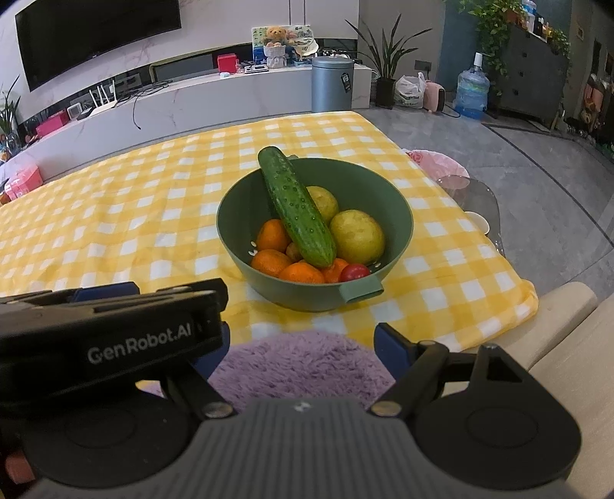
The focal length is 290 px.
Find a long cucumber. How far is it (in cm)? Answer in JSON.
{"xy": [296, 207], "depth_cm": 27.8}
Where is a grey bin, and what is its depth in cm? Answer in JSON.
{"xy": [332, 83], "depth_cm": 139.8}
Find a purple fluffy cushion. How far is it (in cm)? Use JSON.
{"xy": [303, 365], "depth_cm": 16.5}
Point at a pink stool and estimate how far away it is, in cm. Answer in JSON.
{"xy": [438, 165], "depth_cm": 87.5}
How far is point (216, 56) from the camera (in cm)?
152.8
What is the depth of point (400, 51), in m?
1.490
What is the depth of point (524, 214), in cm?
105.2
